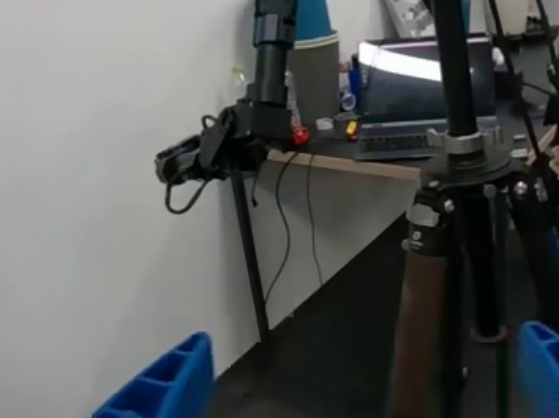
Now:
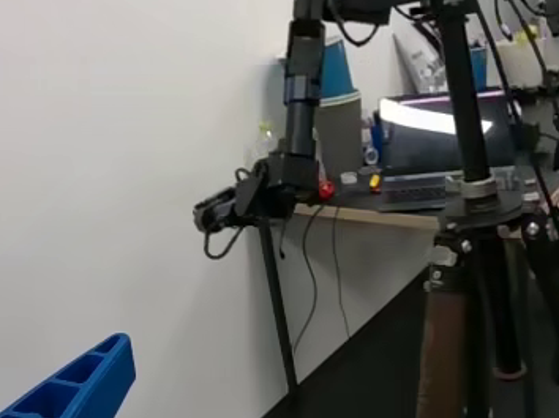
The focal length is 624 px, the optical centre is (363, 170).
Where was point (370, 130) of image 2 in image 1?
[348, 74]
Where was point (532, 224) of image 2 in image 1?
[520, 183]
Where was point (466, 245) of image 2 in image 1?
[449, 204]
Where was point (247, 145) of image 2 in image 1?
[218, 88]
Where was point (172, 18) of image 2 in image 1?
out of view
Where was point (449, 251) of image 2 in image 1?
[430, 211]
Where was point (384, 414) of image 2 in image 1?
[356, 362]
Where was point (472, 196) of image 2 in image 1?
[457, 151]
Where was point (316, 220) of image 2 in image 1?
[290, 167]
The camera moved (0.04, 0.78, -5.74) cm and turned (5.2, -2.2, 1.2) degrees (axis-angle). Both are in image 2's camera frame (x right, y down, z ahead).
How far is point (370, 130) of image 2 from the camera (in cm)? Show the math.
Match in image 1: (348, 74)
Lens distortion: small
With the camera's turn undone = (348, 74) rotated by (-5.2, 2.2, -1.2) degrees = (371, 131)
Disparity in x = 371 - 370 = 1 px, too small to triangulate
Depth: about 200.6 cm
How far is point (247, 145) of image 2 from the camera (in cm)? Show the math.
Match in image 1: (218, 88)
Lens distortion: small
With the camera's turn undone = (218, 88) rotated by (-5.2, 2.2, -1.2) degrees = (243, 148)
Disparity in x = 243 - 247 = -4 px, too small to triangulate
Depth: about 172.4 cm
